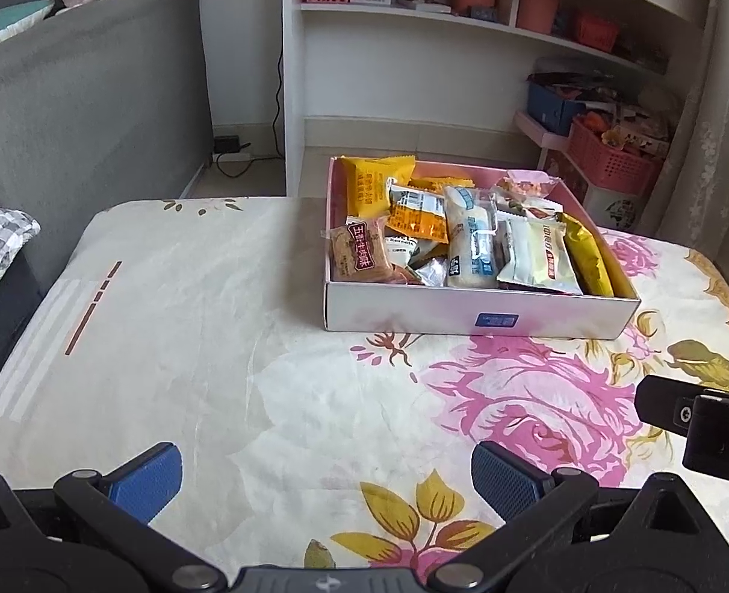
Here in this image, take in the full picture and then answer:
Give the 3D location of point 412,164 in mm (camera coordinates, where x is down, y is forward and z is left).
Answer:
(-128, 420, -48)

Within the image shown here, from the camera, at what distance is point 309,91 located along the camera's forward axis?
1.130 m

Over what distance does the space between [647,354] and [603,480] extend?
14.2 cm

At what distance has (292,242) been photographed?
391 millimetres

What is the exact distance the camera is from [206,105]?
102.2 centimetres

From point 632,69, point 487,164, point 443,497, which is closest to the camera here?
point 443,497

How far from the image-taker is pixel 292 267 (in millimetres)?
366

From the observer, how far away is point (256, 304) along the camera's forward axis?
333mm

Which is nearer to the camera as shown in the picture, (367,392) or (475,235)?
(367,392)

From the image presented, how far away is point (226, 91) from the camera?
1054 millimetres

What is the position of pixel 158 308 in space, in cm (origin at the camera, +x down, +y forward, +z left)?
(0.7, 32.3, 15.9)

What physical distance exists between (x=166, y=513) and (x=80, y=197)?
474 mm

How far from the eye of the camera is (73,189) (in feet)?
1.586

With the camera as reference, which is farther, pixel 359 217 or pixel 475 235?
pixel 359 217

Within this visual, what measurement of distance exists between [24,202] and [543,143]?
109.9 centimetres

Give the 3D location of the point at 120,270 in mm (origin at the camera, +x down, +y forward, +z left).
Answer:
(-26, 350, 211)

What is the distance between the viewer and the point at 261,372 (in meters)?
0.289

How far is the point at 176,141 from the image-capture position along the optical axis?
84.0cm

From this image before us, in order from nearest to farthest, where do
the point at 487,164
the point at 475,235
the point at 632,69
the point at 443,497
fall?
the point at 443,497 → the point at 475,235 → the point at 632,69 → the point at 487,164

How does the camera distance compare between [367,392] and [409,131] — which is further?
[409,131]

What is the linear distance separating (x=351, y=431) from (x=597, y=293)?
213 mm

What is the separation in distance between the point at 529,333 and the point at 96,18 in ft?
2.168

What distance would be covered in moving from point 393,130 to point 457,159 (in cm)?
20.0
